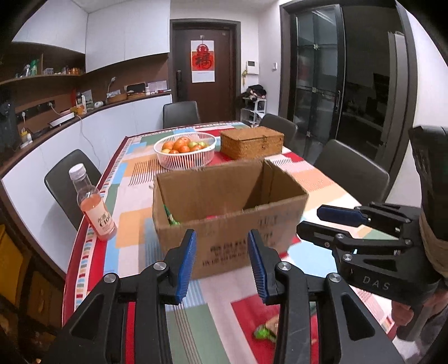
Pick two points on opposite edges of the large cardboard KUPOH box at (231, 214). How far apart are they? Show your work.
Physical size: about 20.1 cm
Edges: (223, 164), (240, 267)
Size in pixels = sqrt((240 - 223)^2 + (267 - 164)^2) = 104 px
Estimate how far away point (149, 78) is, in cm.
168.8
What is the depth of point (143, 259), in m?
0.320
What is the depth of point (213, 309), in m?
0.241
